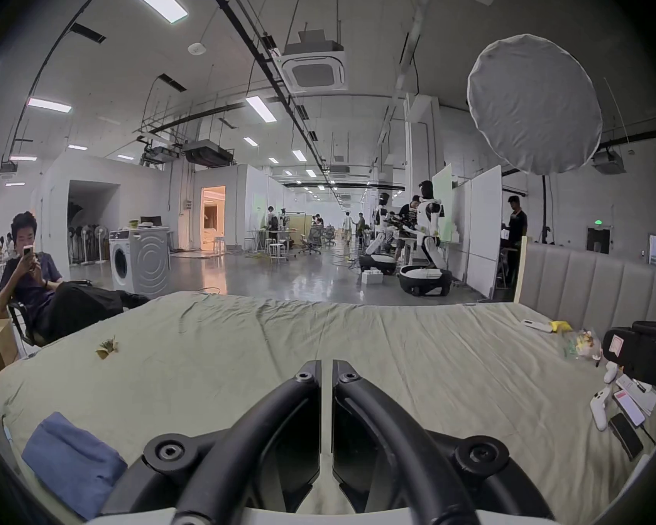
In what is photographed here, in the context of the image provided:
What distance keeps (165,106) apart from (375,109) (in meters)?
6.33

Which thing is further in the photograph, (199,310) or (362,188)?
(362,188)

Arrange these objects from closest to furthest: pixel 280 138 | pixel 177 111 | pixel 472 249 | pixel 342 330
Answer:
1. pixel 342 330
2. pixel 472 249
3. pixel 177 111
4. pixel 280 138

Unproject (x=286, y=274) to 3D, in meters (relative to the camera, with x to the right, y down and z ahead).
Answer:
(-0.801, 0.232, 4.154)

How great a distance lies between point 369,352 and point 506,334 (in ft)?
1.85

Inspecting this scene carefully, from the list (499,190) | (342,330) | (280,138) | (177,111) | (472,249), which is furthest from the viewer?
(280,138)

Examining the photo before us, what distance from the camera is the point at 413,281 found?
279.6cm

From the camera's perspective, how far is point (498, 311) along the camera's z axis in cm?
85.6

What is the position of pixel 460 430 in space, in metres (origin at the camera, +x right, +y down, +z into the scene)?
(0.251, 0.315, 0.284)

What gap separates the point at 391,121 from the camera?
19.255ft

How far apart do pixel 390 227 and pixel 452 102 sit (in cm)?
491.1

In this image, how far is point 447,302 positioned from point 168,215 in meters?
8.00

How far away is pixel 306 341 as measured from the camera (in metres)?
0.66

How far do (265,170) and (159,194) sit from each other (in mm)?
3893

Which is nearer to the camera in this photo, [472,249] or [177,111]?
[472,249]

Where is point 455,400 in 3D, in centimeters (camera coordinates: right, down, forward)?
(28.1, 30.2, 36.7)

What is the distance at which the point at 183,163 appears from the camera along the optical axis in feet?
19.43

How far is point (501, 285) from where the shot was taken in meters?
3.36

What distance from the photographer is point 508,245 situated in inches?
121.46

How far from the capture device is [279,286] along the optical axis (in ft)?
11.06

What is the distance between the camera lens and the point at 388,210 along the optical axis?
424.7 cm

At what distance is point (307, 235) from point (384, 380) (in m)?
6.35

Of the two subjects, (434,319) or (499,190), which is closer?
(434,319)
